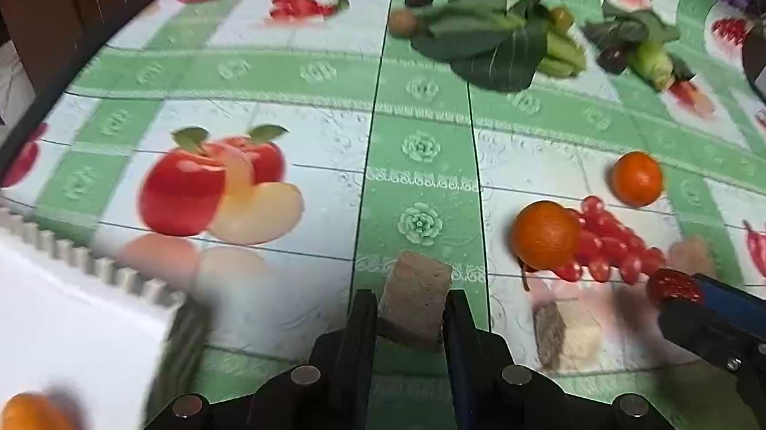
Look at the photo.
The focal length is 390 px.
**Is the tan-brown chunk near (416, 307) narrow enough for gripper fingers that max out at 30mm?**
Yep

**Which side of the image would the tan-brown chunk near (416, 307) move toward on its way to the pale-stalked vegetable near (646, 51), the left or the right?**
right

**To reach the tan-brown chunk near (416, 307) in this image, which way should the pale-stalked vegetable near (646, 51) go vertically?**
down

**Seen from the camera, does the pale-stalked vegetable near (646, 51) have to move closer or farther to get over to the tan-brown chunk near (416, 307)?**
closer

